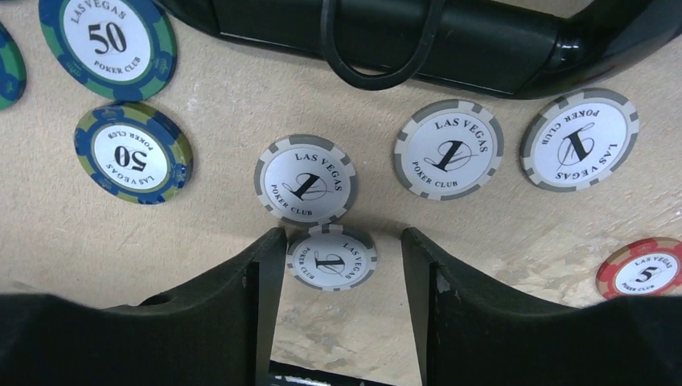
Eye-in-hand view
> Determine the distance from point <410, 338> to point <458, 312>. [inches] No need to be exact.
5in
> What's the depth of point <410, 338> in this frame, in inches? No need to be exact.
7in
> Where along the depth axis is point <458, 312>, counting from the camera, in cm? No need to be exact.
8cm
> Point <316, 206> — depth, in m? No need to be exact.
0.14m
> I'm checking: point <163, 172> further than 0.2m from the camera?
no
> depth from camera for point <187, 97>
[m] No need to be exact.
0.12m
